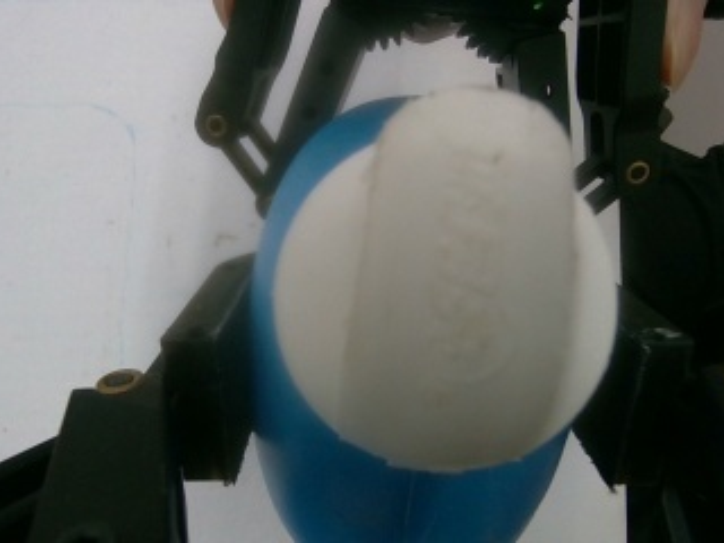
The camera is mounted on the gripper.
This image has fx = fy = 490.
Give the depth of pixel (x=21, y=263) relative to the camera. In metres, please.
I'd estimate 0.299 metres.

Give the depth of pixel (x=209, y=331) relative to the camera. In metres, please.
I'd estimate 0.072 metres.

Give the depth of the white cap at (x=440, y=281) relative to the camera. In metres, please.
I'd estimate 0.058 metres.

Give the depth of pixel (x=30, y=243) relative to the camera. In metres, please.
I'd estimate 0.300 metres.

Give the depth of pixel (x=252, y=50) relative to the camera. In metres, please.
I'd estimate 0.094 metres.

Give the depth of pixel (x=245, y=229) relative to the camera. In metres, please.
I'd estimate 0.300 metres.

